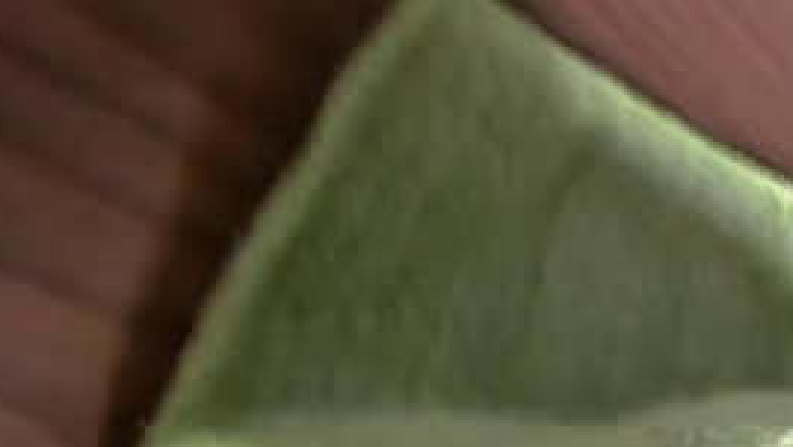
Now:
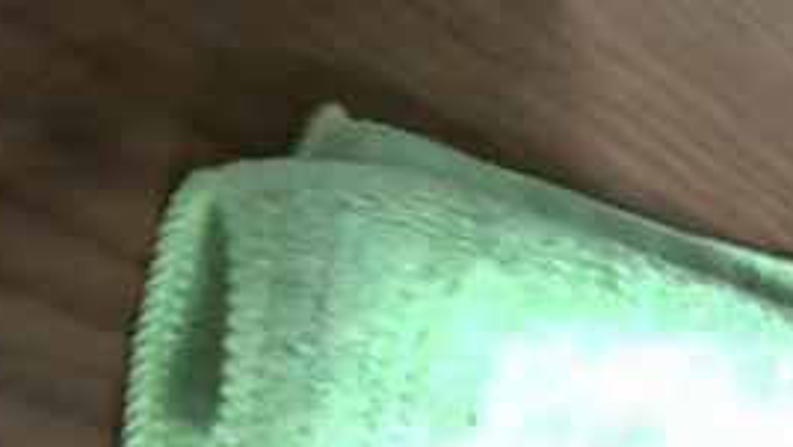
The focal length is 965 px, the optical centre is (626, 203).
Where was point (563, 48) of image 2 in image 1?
out of view
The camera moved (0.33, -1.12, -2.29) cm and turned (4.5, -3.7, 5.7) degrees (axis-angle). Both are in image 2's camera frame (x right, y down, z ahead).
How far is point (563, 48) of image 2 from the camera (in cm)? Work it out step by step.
Match in image 1: out of view, so can't triangulate
Depth ≈ 20.3 cm
